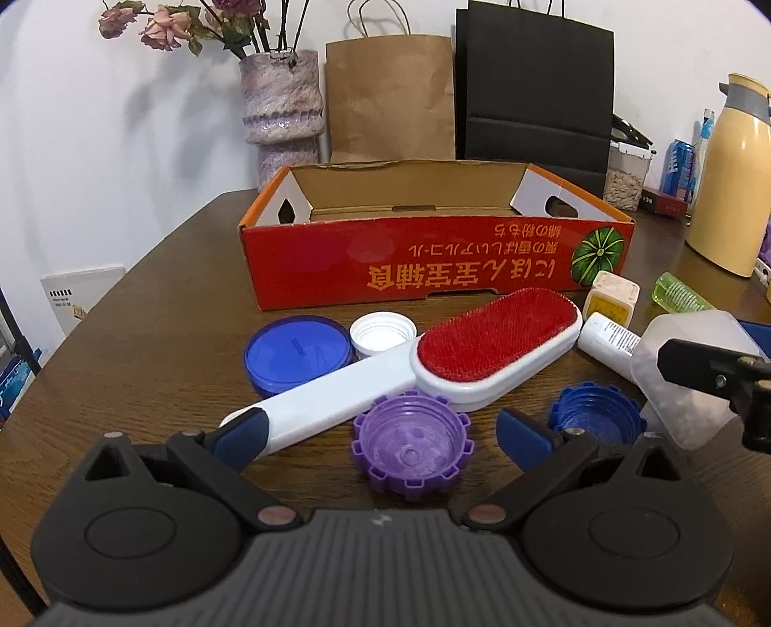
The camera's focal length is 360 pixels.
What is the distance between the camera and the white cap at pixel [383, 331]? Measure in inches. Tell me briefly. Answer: The z-distance from the camera to the white cap at pixel [383, 331] is 8.8 in.
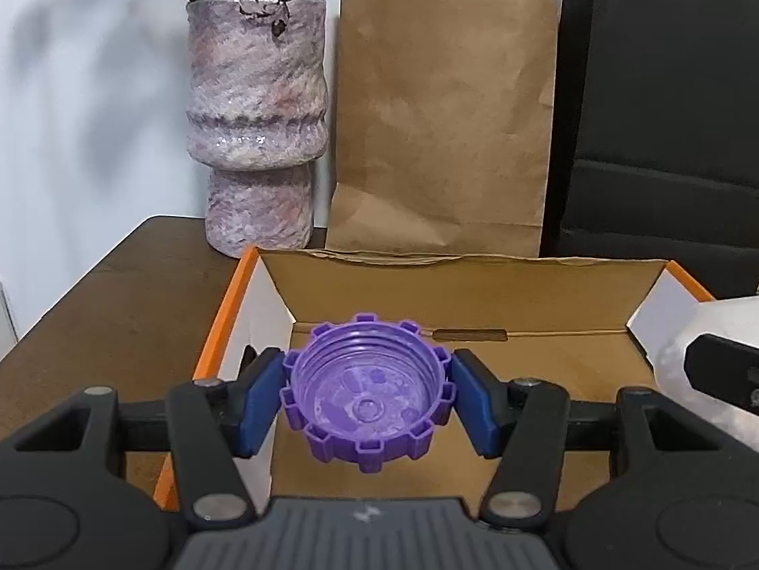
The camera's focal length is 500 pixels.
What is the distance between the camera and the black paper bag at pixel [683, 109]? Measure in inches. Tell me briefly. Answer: The z-distance from the camera to the black paper bag at pixel [683, 109] is 14.8 in.
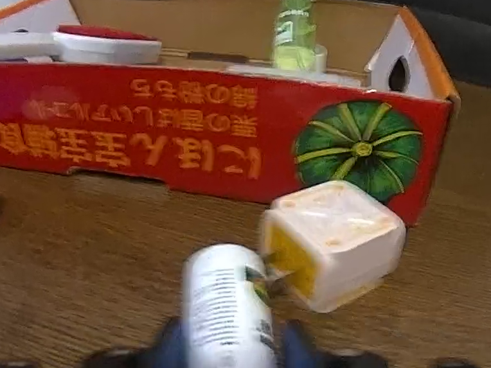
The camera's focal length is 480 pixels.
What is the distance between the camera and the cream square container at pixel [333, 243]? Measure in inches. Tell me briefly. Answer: The z-distance from the camera to the cream square container at pixel [333, 243] is 6.8 in.
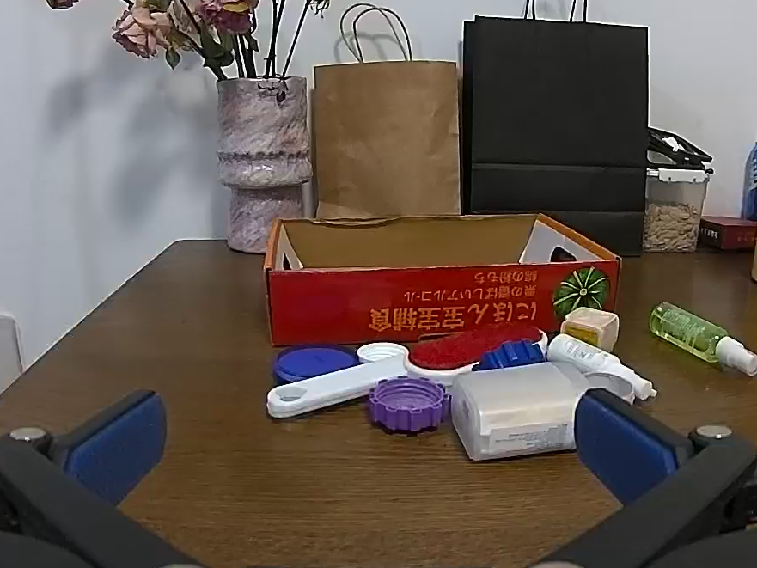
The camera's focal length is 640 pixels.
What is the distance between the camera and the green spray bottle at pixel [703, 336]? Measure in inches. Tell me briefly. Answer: The z-distance from the camera to the green spray bottle at pixel [703, 336] is 19.9 in.
